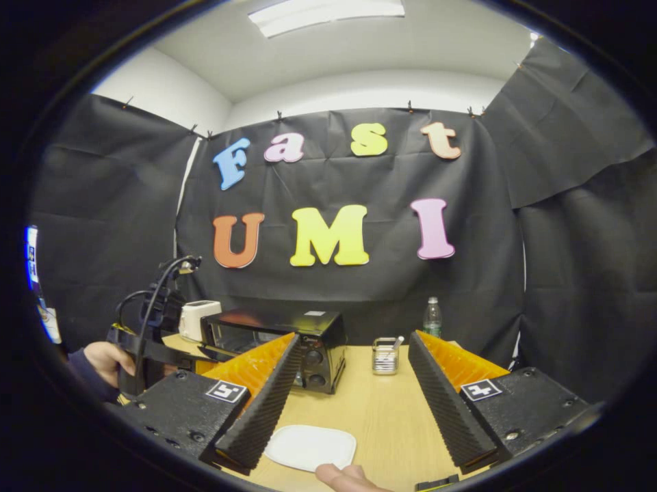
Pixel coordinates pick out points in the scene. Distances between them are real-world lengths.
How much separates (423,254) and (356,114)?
105.2 cm

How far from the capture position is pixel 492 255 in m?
0.74

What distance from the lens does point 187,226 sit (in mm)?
1194

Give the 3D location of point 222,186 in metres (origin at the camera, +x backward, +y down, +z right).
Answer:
(-1.230, -0.420, -0.676)

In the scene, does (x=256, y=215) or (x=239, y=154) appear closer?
(x=256, y=215)

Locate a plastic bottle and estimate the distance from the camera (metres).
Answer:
(432, 318), 0.592 metres

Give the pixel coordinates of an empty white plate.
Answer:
[311, 447]

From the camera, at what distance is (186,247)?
1.16 metres

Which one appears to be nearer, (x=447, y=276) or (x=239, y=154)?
(x=447, y=276)

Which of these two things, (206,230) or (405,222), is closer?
(405,222)

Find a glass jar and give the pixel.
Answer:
(384,356)

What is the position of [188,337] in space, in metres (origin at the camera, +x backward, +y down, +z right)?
(-0.660, 0.394, -0.563)

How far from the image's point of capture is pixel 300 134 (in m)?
1.20

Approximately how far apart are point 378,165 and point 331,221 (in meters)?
0.41

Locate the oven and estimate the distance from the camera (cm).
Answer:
(329, 352), 42.2 cm

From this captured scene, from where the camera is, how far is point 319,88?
1691 mm

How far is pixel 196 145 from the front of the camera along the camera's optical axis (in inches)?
53.14

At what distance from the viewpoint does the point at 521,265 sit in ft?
2.19

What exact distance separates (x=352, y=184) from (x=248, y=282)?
754 mm

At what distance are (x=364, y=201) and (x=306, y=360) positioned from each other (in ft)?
2.76

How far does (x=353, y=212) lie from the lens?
102.1cm
